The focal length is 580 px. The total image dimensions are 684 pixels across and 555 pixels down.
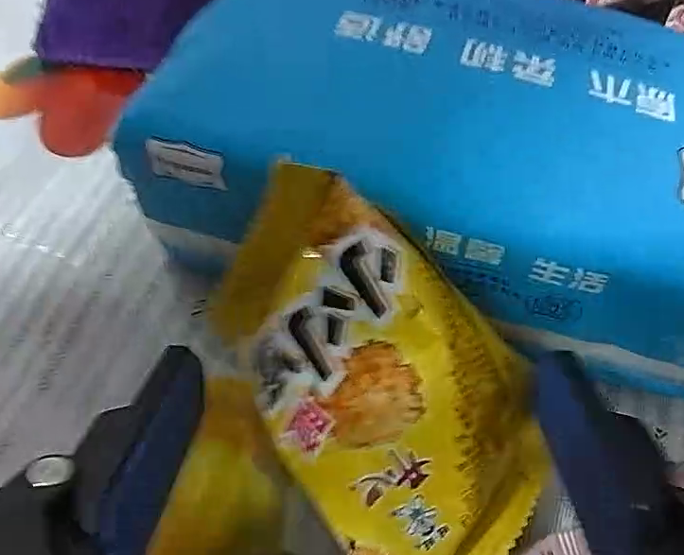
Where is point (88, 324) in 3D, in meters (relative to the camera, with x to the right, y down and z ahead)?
(-0.070, 0.014, 0.151)

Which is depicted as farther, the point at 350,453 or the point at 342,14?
the point at 342,14

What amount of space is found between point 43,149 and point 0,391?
92 millimetres

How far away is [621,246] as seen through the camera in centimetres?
9.6

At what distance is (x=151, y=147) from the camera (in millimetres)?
113

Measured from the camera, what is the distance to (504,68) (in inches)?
4.48

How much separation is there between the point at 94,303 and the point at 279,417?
0.08 meters

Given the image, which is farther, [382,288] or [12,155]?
[12,155]

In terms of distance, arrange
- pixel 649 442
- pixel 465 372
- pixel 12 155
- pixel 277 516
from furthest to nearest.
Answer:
pixel 12 155 > pixel 277 516 > pixel 465 372 > pixel 649 442

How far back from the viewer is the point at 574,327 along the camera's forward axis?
11.4 centimetres

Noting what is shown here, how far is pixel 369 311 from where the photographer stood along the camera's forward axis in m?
0.10

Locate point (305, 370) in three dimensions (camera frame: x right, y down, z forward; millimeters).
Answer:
(-6, 16, 100)

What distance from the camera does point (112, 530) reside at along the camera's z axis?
0.07 metres

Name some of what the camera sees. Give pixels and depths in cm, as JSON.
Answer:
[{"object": "yellow packet", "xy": [375, 398], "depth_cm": 9.6}, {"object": "blue box", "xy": [482, 139], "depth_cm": 10.5}]

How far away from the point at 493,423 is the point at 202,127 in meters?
0.08

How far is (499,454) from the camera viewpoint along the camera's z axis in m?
0.10

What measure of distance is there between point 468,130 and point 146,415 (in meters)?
0.08

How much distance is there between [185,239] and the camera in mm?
139
